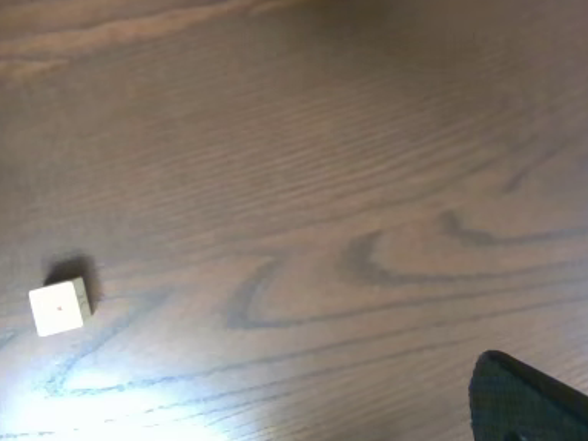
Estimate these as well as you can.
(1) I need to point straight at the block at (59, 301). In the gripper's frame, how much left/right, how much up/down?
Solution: 10.9 centimetres left; 12.1 centimetres down
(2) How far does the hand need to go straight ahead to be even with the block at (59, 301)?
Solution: ~20.0 centimetres
